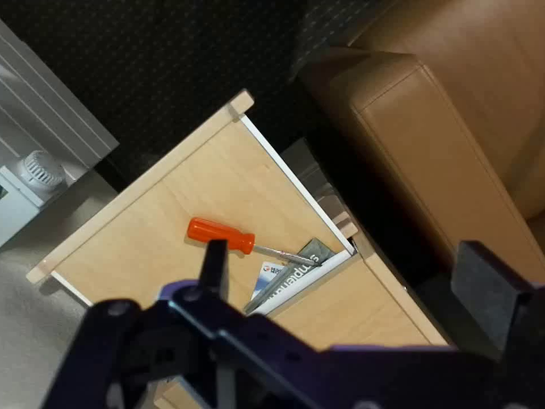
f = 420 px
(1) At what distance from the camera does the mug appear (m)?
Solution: not in this picture
(2) How far is the small card from where the picture was taken (m)?
Solution: 0.589
